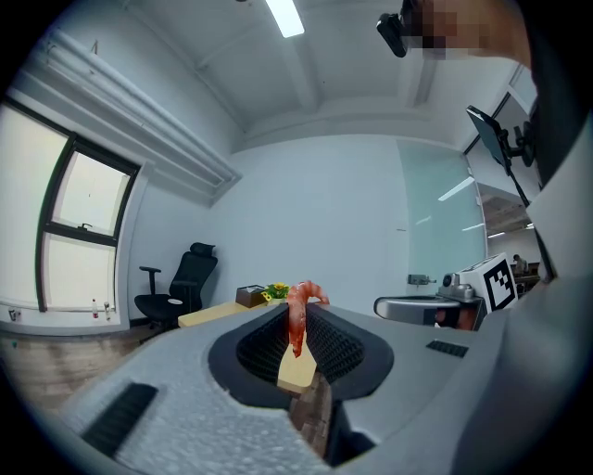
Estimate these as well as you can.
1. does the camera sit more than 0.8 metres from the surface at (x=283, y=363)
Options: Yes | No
No
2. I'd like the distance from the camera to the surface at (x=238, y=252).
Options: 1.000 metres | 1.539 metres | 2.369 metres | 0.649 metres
1.539 metres
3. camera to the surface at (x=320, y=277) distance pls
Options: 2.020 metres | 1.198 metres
1.198 metres
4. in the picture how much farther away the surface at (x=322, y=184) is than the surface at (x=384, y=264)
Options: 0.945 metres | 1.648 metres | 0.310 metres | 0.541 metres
0.310 metres
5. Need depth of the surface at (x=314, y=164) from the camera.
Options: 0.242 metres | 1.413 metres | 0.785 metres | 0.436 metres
1.413 metres
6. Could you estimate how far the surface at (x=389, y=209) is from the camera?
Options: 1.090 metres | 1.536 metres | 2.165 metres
1.090 metres
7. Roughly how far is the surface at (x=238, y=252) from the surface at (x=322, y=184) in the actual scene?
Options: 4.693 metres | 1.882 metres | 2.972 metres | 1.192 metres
1.192 metres
